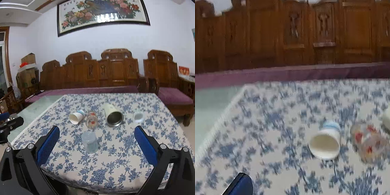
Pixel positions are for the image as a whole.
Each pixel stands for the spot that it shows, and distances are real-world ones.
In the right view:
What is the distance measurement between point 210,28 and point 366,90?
4.675 ft

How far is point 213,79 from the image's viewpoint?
4.943 feet

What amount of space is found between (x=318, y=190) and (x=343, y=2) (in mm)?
1391

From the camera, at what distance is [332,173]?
0.43 meters

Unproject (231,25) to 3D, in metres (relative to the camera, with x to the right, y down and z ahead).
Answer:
(-0.514, -0.579, 1.604)

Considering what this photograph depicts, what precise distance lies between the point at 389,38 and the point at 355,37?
0.846 ft

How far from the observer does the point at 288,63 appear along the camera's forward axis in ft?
5.17

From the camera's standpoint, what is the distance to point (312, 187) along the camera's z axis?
0.40 metres

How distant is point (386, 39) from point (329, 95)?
0.93 m

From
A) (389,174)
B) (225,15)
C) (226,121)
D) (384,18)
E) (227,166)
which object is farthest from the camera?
(225,15)

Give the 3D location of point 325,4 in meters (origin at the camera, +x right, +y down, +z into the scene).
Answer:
(0.217, -0.687, 1.445)

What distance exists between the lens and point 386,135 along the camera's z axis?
518 mm

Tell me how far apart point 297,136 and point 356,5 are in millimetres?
1223

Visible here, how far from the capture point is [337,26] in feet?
4.80

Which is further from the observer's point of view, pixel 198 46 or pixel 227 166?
pixel 198 46

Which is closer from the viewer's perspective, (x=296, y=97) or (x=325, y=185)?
(x=325, y=185)

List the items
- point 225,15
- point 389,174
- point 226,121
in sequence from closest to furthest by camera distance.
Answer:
1. point 389,174
2. point 226,121
3. point 225,15

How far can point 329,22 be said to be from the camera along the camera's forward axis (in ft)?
4.82

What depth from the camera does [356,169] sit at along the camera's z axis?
426mm

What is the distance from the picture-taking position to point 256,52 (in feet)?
5.26

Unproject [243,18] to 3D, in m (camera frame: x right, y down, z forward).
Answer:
(-0.410, -0.624, 1.575)

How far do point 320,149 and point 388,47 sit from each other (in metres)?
1.24
